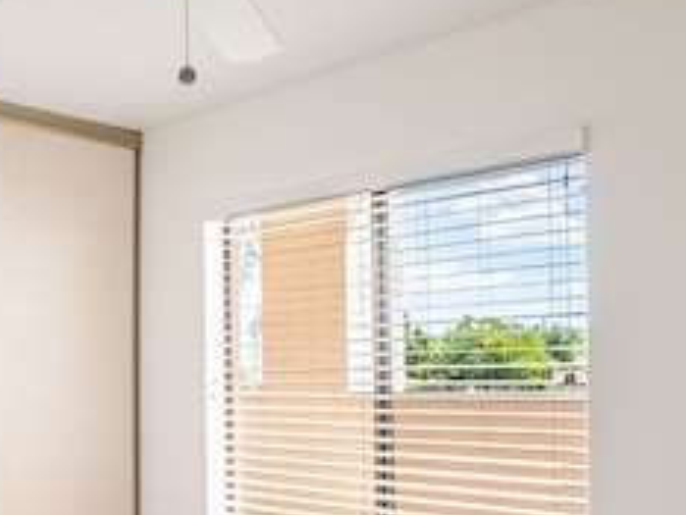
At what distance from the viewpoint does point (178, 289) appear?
416cm

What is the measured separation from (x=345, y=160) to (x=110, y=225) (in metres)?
1.35

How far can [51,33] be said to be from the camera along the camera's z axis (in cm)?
312

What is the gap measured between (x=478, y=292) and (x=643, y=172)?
2.41 ft

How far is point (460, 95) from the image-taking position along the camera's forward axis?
3201mm

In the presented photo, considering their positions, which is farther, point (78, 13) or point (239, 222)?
point (239, 222)

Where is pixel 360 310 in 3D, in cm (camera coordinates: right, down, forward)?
(7, 22, 357)

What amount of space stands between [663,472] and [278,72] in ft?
6.75

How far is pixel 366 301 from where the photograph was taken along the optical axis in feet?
11.7

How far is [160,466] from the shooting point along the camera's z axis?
4133 mm

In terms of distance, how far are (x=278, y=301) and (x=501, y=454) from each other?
128 centimetres

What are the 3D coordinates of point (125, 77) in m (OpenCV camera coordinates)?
(-0.85, -0.69, 3.59)

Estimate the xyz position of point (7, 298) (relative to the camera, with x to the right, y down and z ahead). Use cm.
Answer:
(-144, 19, 382)

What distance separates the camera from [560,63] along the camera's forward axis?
295cm

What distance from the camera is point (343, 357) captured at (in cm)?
363

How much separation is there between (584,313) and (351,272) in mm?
1035

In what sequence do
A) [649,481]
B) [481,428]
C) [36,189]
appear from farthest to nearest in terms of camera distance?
[36,189]
[481,428]
[649,481]

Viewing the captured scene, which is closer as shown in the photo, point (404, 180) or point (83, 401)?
point (404, 180)

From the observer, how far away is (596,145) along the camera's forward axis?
9.30 ft

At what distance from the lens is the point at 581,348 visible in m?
2.89

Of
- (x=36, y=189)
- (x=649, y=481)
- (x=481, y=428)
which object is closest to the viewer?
(x=649, y=481)

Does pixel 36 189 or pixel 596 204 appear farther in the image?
pixel 36 189

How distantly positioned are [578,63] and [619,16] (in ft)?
0.58
